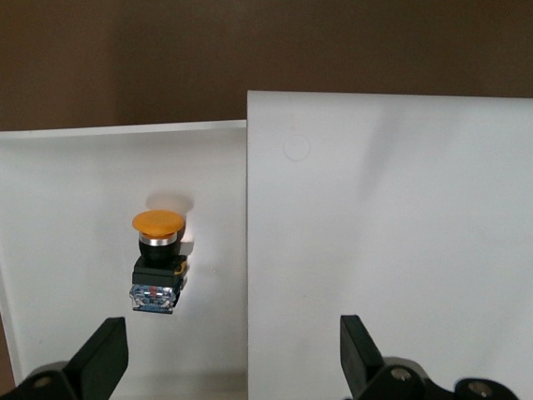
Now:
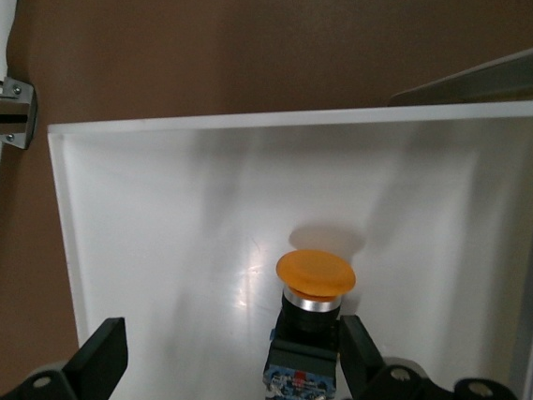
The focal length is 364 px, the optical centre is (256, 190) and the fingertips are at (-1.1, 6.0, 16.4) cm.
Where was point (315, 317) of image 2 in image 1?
[158, 249]
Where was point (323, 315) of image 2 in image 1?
[164, 247]
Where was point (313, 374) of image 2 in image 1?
[161, 287]
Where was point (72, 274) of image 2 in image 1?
out of view
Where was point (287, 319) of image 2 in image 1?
[142, 254]
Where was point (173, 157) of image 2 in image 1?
[65, 154]
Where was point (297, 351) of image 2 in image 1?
[150, 273]
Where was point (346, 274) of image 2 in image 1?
[178, 221]
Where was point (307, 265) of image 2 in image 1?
[154, 218]
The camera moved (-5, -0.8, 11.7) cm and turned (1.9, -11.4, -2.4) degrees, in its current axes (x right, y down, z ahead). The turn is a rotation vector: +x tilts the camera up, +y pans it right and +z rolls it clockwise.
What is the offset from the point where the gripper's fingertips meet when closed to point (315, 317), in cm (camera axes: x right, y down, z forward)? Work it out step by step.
Same point in image 1: (158, 249)
Lens distortion: small
With the camera's turn undone = (158, 249) rotated by (-1.9, 11.4, 2.4) degrees = (230, 257)
Parallax in x = 230 − 315 = -85 px
Pixels from centre = 230 − 256 = -26 px
Depth = (focal length × move right − pixels from centre × move ahead) ÷ parallax = (364 × (-5) − (-26) × 11.7) ÷ (-85) = (-1820 − (-304.2)) ÷ (-85) = -1515.8 ÷ (-85) = 17.8 cm
Right of the camera = (x − centre x) × depth ÷ focal length = (315 − 256) × 17.8 ÷ 364 = 2.9 cm
Down from the camera = (y − centre y) × depth ÷ focal length = (317 − 190) × 17.8 ÷ 364 = 6.2 cm
Offset = (right, down, depth) − fingertips = (2.9, 6.2, 17.8) − (-1.1, 6.0, 16.4) = (4.0, 0.2, 1.4) cm
Is that point where the fingertips would close? maybe
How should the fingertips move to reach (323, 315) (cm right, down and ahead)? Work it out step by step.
Same point in image 1: (164, 247)
Lens distortion: small
With the camera's turn undone = (164, 247) rotated by (-1.9, 11.4, 2.4) degrees = (236, 255)
Parallax in x = 236 − 323 = -87 px
Pixels from centre = 236 − 256 = -20 px
Depth = (focal length × move right − pixels from centre × move ahead) ÷ parallax = (364 × (-5) − (-20) × 11.7) ÷ (-87) = (-1820 − (-234)) ÷ (-87) = -1586 ÷ (-87) = 18.2 cm
Right of the camera = (x − centre x) × depth ÷ focal length = (323 − 256) × 18.2 ÷ 364 = 3.3 cm
Down from the camera = (y − centre y) × depth ÷ focal length = (315 − 190) × 18.2 ÷ 364 = 6.2 cm
Offset = (right, down, depth) − fingertips = (3.3, 6.2, 18.2) − (-1.1, 6.0, 16.4) = (4.4, 0.2, 1.8) cm
Is that point where the fingertips would close? no
